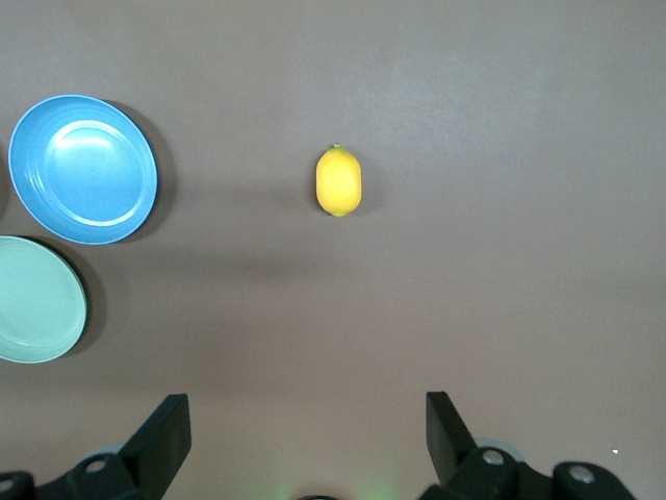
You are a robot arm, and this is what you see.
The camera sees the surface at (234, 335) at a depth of 0.616 m.
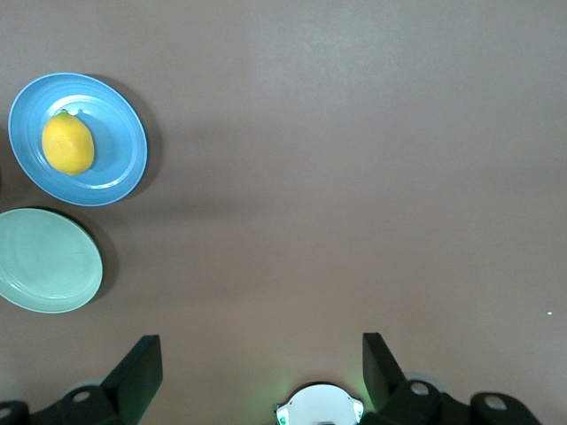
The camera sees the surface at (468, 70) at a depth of 0.520 m.
